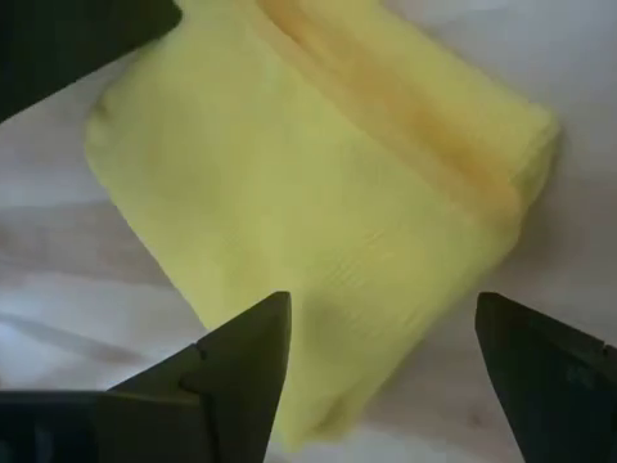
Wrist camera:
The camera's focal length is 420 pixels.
measured distance the point at (x=411, y=202) to the cloth @ (x=319, y=207) - 0.03 m.
farther target (the point at (x=405, y=77), the point at (x=27, y=161)) - The point at (x=27, y=161).
Euclidean distance the point at (x=270, y=230) to the point at (x=590, y=50) - 0.11 m.
d(the point at (x=27, y=161), the point at (x=568, y=100)) - 0.31 m.
